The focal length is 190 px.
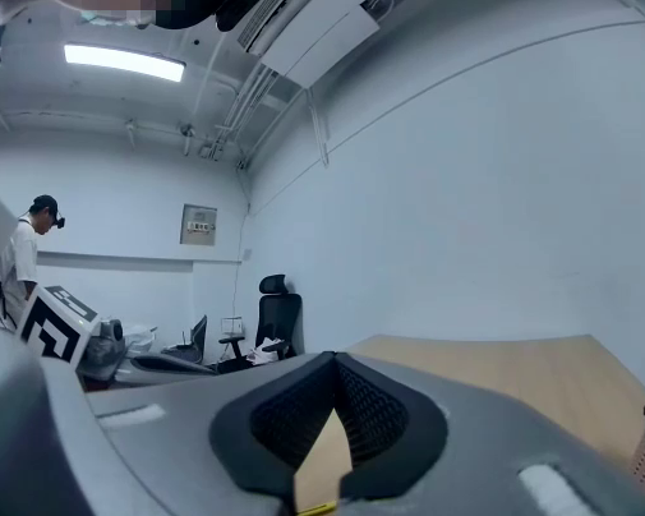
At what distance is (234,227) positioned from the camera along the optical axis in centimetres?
250.7

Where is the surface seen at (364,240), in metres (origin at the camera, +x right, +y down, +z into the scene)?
(0.250, -0.104, 1.129)

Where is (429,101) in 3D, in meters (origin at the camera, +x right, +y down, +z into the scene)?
(0.578, -0.877, 0.812)

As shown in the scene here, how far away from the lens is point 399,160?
3.174ft

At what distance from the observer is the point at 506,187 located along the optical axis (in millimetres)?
572

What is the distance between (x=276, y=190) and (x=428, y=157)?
5.232 ft

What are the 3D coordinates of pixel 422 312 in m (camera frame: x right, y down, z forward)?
(0.475, 0.261, 0.837)

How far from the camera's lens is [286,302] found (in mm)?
1654

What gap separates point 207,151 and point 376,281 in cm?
268.8

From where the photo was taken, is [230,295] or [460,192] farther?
[230,295]

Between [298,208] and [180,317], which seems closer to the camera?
[298,208]

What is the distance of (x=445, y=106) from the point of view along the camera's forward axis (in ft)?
2.465

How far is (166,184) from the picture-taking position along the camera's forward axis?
2.006m

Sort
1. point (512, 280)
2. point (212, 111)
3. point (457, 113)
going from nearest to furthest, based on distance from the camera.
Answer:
point (512, 280), point (457, 113), point (212, 111)

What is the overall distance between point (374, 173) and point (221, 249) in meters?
2.106

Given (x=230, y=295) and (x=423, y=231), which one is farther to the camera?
(x=230, y=295)

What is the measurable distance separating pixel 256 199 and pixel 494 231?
250.0 cm

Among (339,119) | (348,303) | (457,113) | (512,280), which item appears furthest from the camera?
(339,119)

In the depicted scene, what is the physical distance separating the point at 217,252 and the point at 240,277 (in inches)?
17.56

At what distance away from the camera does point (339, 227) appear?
1.294 m

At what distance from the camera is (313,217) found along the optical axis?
4.978 feet

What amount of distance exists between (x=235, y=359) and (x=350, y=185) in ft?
5.409

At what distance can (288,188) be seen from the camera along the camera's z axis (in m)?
1.866
